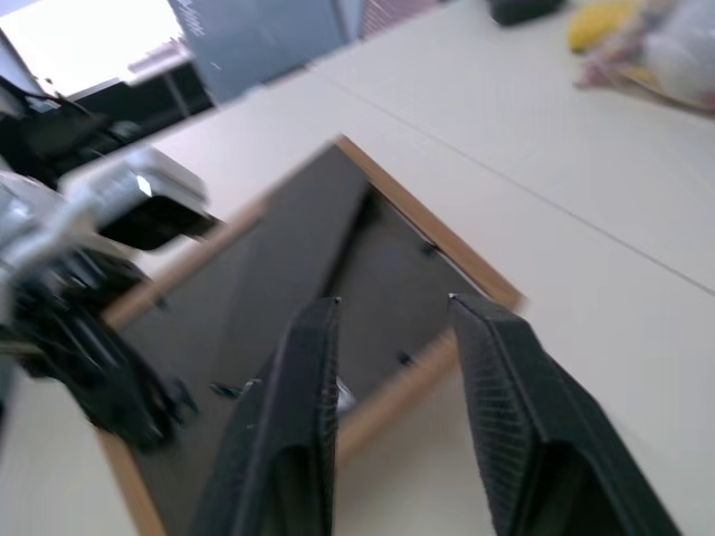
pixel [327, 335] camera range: 3.0 inches
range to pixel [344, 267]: 7.7 inches
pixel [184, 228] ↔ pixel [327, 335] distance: 7.1 inches
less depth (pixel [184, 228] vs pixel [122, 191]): pixel [122, 191]
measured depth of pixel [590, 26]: 17.6 inches
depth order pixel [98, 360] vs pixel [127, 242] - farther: pixel [127, 242]
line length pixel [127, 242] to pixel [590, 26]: 19.0 inches
